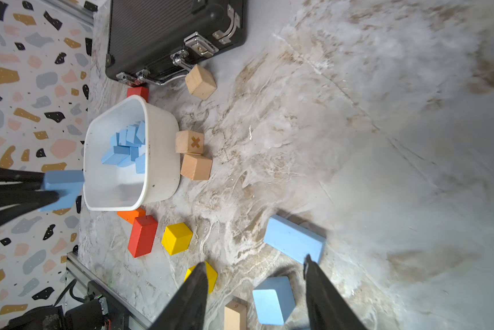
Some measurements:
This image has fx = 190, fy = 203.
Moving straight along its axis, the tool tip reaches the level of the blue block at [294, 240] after 8.1 centimeters.
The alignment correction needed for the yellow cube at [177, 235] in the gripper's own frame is 11.8 centimeters left and 12.9 centimeters down.
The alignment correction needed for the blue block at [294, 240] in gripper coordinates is 3.7 centimeters right and 6.7 centimeters down.
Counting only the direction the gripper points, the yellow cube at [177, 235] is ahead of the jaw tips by 14.5 centimeters.
